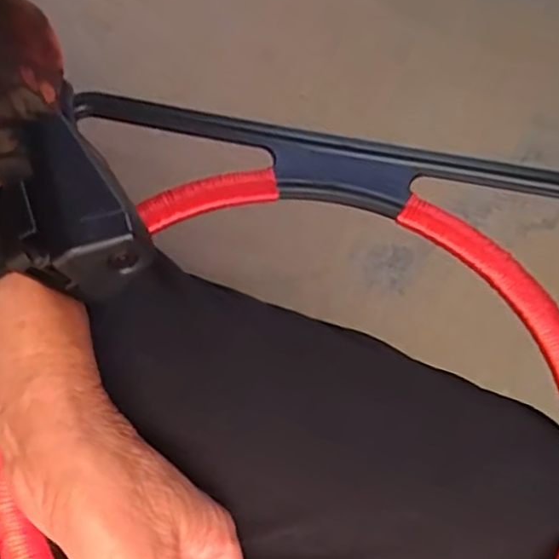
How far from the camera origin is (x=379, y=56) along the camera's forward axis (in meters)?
1.643

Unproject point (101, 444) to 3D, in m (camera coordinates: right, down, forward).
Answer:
(-0.065, 0.061, 0.226)

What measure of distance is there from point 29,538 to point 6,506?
1.7 cm

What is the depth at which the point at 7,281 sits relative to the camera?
244 millimetres

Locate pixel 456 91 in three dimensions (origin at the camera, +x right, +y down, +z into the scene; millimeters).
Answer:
(395, -411, 1596)

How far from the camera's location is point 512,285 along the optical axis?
1.092ft

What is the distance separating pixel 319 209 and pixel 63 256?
719mm

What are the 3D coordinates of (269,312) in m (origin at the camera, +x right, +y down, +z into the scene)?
(-0.006, 0.019, 0.333)

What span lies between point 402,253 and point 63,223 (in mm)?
763

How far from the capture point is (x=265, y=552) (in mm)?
278

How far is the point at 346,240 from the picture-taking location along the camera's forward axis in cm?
92.9

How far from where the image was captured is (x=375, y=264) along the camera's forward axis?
0.925m

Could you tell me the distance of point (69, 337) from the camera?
0.244 m

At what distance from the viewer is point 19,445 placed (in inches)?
9.14

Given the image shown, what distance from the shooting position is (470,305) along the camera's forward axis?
90.6 centimetres
